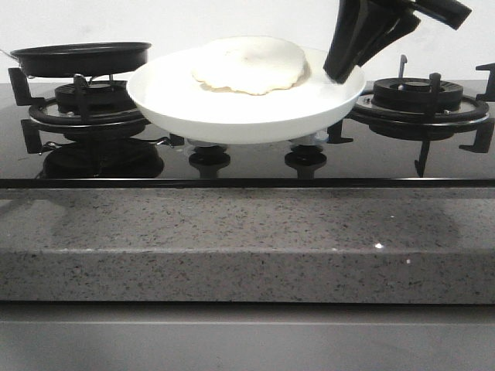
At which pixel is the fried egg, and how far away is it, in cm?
(244, 62), 33.0 cm
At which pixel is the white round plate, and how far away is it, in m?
(168, 79), 0.347 m
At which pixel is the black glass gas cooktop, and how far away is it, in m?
(94, 131), 0.450 m
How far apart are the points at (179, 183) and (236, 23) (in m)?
0.538
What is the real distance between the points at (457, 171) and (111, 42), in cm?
78.9
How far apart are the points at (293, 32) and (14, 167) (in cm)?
68.7
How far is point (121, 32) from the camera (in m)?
0.758
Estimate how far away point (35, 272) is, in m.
0.239
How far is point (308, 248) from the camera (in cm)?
23.2
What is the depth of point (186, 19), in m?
0.744
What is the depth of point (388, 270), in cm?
23.4
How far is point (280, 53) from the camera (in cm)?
34.8
